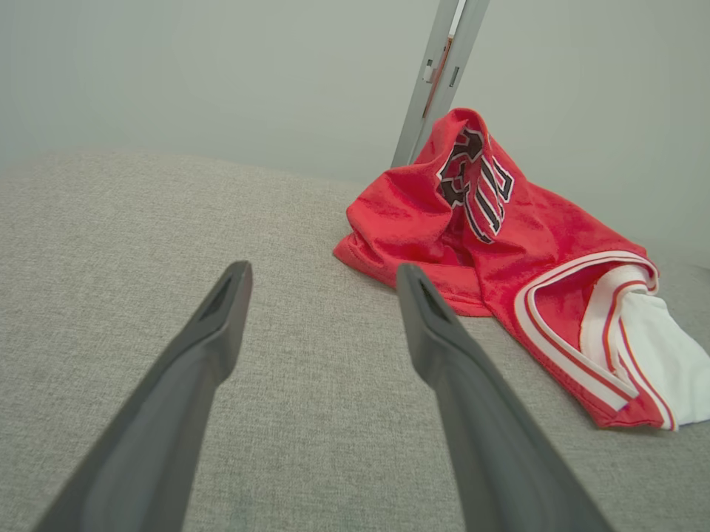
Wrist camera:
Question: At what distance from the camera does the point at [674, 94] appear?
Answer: 719mm

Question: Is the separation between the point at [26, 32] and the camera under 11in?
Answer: no

